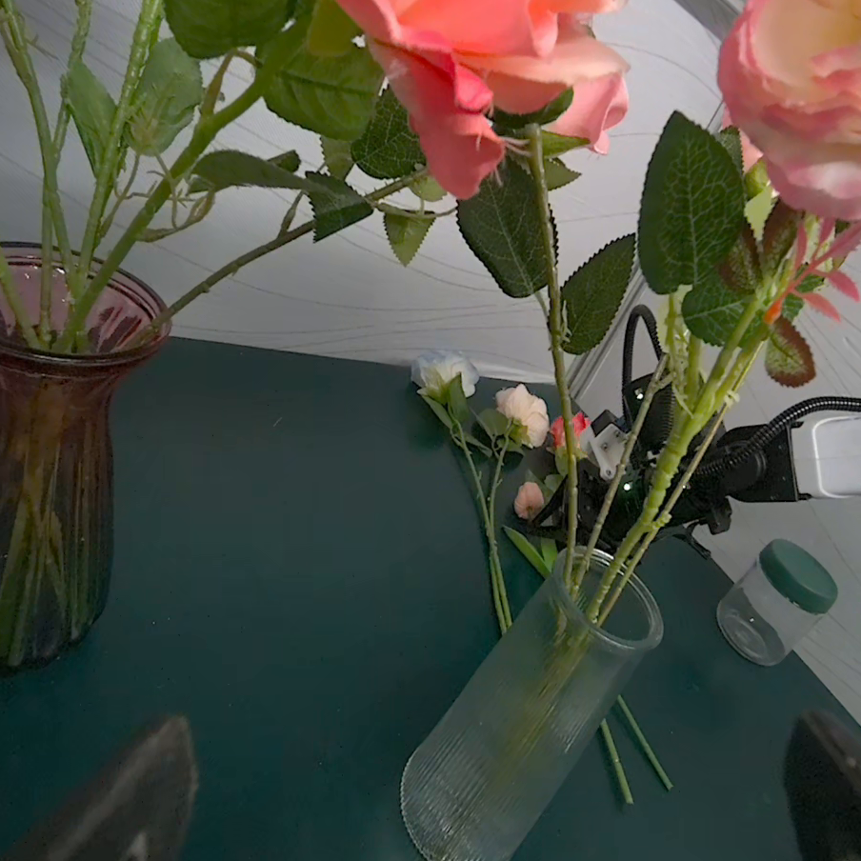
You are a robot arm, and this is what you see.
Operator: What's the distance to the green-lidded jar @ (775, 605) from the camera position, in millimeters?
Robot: 690
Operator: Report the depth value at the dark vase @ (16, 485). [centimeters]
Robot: 32.4
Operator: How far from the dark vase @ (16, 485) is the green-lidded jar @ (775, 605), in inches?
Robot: 26.9
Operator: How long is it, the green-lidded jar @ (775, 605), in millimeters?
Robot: 131
